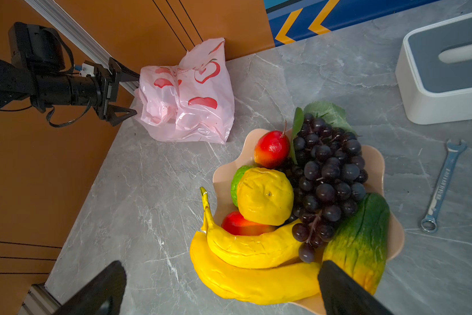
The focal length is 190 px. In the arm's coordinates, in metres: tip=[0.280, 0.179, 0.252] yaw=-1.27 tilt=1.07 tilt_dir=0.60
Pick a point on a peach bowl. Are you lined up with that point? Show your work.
Peach bowl: pixel (313, 303)
Spot straight below the gripper: (288, 275)
Error right in the image ~ 0.019 m
Error up in the image ~ -0.025 m
Image right, in the arm's axes = (cos(yaw), sin(yaw)) = (cos(-1.27), sin(-1.27)) = (0.296, -0.955)
Image up, in the arm's axes = (-sin(yaw), cos(yaw)) = (0.955, 0.296)
Move = error right * image right + error up * image up = 0.019 * (0.296, -0.955) + (-0.025) * (0.955, 0.296) = (-0.018, -0.026) m
Goal = tip + move = (0.280, 0.179) + (-0.018, -0.026) = (0.262, 0.153) m
Distance to move = sqrt((-0.018)**2 + (-0.026)**2) = 0.032 m
Lined up (within 0.02 m)? 0.032 >= 0.02, so no
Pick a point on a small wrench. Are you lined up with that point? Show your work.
Small wrench: pixel (429, 226)
Spot straight below the gripper: (288, 275)
Error right in the image ~ 0.163 m
Error up in the image ~ 0.049 m
Image right, in the arm's axes = (cos(yaw), sin(yaw)) = (cos(-1.27), sin(-1.27)) = (0.296, -0.955)
Image up, in the arm's axes = (-sin(yaw), cos(yaw)) = (0.955, 0.296)
Move = error right * image right + error up * image up = 0.163 * (0.296, -0.955) + 0.049 * (0.955, 0.296) = (0.095, -0.141) m
Goal = tip + move = (0.280, 0.179) + (0.095, -0.141) = (0.375, 0.038) m
Distance to move = sqrt(0.095**2 + (-0.141)**2) = 0.170 m
Lined up (within 0.02 m)? 0.170 >= 0.02, so no
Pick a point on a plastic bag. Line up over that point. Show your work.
Plastic bag: pixel (186, 107)
Spot straight below the gripper: (288, 275)
Error right in the image ~ -0.148 m
Error up in the image ~ 0.283 m
Image right, in the arm's axes = (cos(yaw), sin(yaw)) = (cos(-1.27), sin(-1.27)) = (0.296, -0.955)
Image up, in the arm's axes = (-sin(yaw), cos(yaw)) = (0.955, 0.296)
Move = error right * image right + error up * image up = -0.148 * (0.296, -0.955) + 0.283 * (0.955, 0.296) = (0.226, 0.225) m
Goal = tip + move = (0.280, 0.179) + (0.226, 0.225) = (0.506, 0.404) m
Distance to move = sqrt(0.226**2 + 0.225**2) = 0.319 m
Lined up before moving (within 0.02 m)? 0.319 >= 0.02, so no
